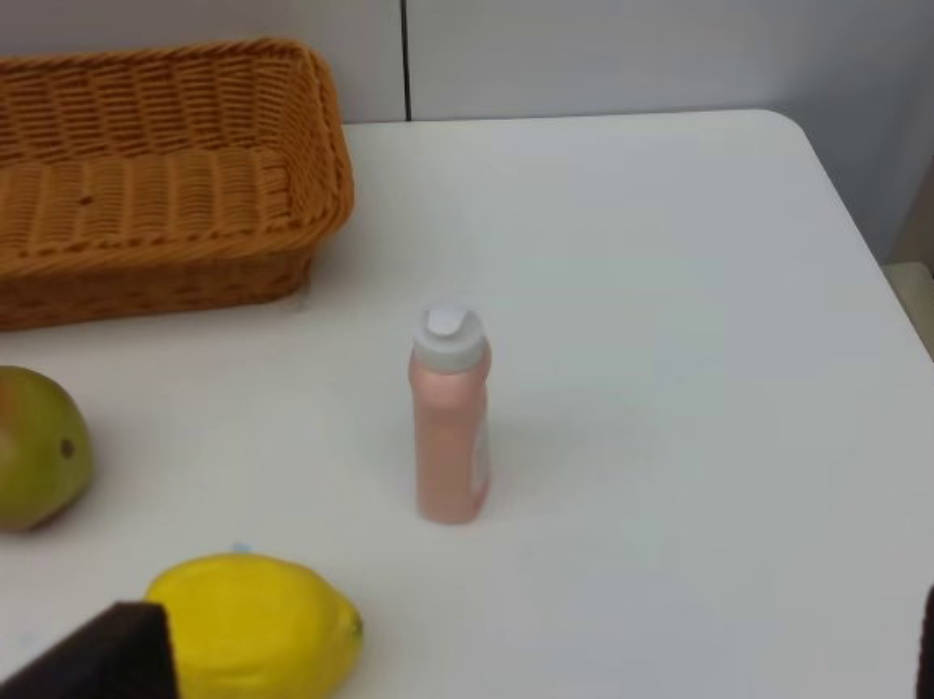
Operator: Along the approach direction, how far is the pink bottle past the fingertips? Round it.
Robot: 0.27m
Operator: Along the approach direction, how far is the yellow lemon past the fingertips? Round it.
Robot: 0.19m
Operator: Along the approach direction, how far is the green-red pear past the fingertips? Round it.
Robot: 0.27m
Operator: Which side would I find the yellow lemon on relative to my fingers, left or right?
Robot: left
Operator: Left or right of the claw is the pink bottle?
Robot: left
